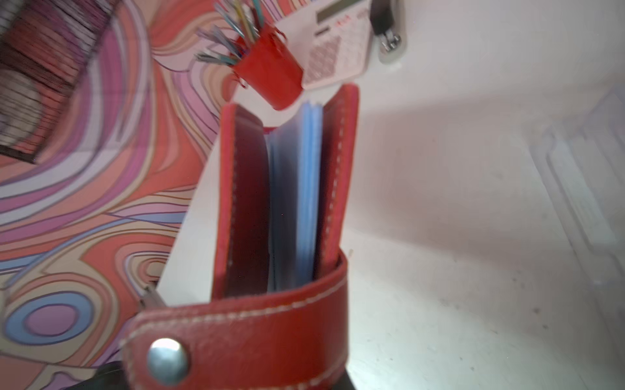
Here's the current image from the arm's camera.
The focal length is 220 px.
is the red pen cup @ (270, 69) over 20 cm wide
Reply YES or NO.
NO
How far is the red pen cup @ (270, 69) from me, looking through this camera? In cm, please. Leave out the unit.
37.0
